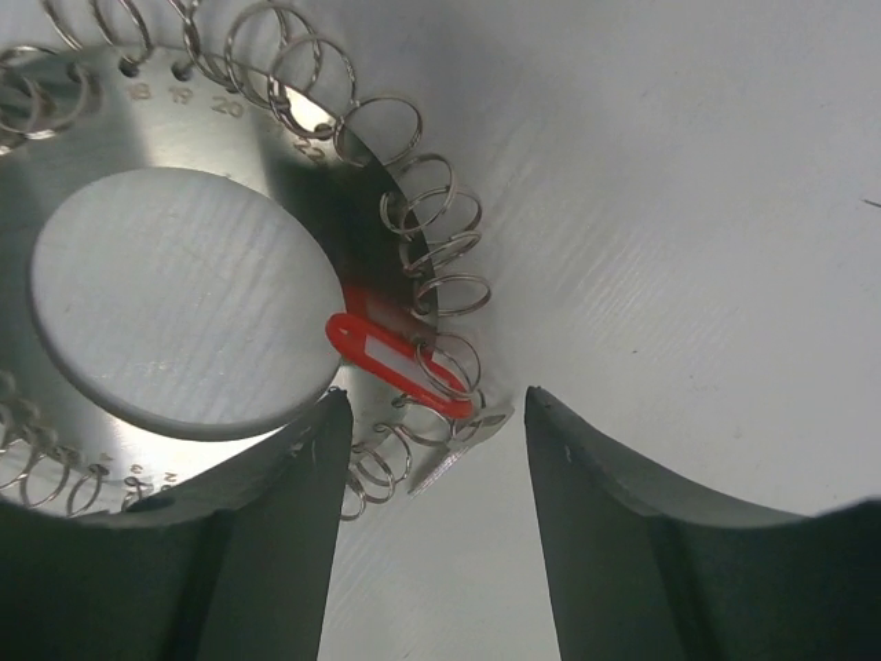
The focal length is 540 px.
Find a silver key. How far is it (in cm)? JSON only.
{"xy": [490, 420], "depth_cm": 18.8}
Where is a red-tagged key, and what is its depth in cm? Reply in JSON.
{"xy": [380, 351], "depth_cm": 16.3}
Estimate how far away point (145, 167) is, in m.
0.136
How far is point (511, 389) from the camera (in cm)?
18.4
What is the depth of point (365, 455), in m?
0.186
